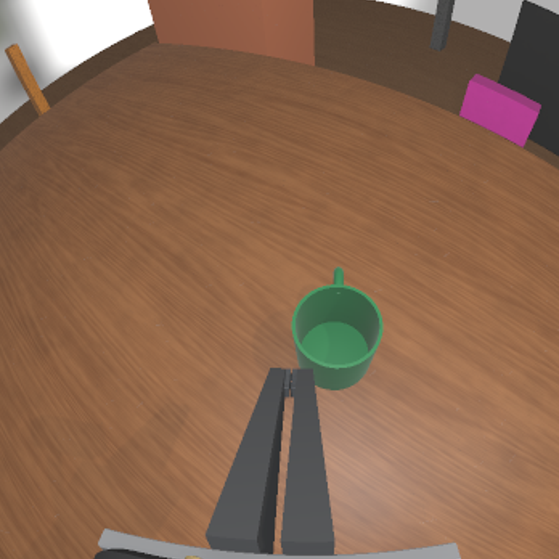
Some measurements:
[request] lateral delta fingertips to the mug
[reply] Right 35 millimetres
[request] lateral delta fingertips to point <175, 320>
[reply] Left 152 millimetres
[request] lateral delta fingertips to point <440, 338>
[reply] Right 154 millimetres
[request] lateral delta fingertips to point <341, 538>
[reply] Right 37 millimetres
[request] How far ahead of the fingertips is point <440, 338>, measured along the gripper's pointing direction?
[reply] 197 millimetres
